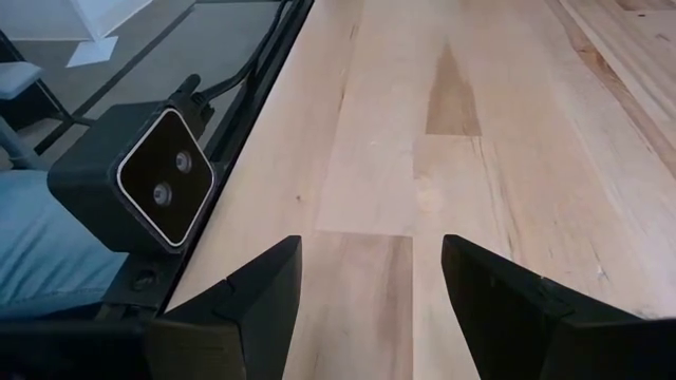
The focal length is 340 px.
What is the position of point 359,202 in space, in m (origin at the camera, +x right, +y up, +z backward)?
(0.007, -0.005, -0.162)

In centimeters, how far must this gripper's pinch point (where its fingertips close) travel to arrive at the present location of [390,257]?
3.4

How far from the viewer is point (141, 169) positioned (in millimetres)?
117

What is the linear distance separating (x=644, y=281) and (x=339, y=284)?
11.5 cm

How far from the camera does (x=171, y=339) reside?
0.123ft

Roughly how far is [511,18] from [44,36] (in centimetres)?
306.8

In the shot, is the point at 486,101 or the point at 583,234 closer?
the point at 583,234

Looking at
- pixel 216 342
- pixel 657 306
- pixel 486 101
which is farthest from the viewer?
pixel 486 101

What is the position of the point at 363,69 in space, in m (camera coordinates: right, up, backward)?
(0.014, 0.088, -0.247)

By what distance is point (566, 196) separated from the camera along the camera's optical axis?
0.512 feet

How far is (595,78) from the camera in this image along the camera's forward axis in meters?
0.220

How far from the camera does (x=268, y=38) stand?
0.294m

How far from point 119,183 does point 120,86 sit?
7.166 feet

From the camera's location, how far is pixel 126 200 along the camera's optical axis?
11.1cm

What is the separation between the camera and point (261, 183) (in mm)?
175

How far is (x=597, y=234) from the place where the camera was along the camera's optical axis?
14.1cm

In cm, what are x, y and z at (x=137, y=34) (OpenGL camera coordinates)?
(-142.7, 108.4, -233.3)

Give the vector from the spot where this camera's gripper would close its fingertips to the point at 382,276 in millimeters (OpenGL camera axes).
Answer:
(5, -15, -26)

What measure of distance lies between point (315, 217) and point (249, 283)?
87 mm

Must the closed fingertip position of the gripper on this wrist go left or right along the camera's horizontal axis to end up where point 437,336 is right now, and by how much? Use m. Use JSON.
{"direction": "right", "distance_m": 0.022}

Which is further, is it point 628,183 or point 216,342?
point 628,183

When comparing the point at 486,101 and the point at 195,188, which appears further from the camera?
the point at 486,101

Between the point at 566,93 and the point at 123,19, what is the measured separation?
3.131 metres

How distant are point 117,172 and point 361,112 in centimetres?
13.9

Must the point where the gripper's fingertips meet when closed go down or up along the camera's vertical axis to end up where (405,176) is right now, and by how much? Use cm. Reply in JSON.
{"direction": "up", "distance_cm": 2.6}

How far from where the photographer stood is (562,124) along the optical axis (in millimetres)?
191

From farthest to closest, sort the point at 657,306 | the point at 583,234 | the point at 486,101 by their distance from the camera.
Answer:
the point at 486,101 → the point at 583,234 → the point at 657,306
